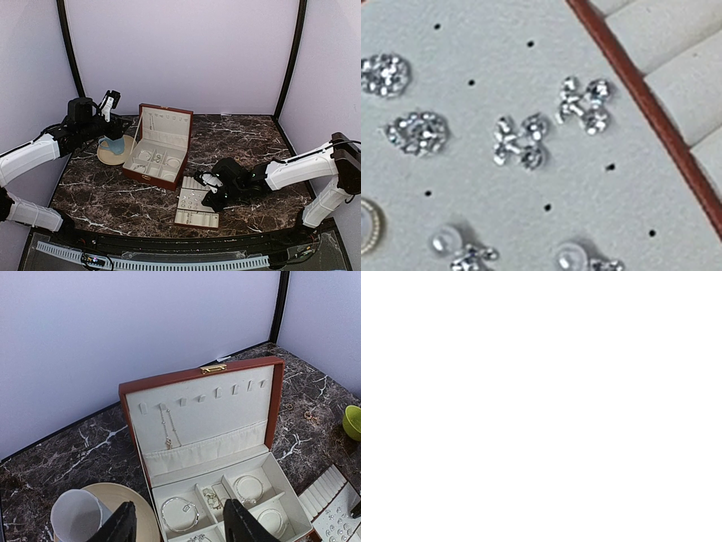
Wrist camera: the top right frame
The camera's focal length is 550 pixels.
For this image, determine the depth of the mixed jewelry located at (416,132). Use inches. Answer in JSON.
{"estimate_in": 4.3}

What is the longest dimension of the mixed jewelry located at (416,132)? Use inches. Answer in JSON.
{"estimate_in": 0.5}

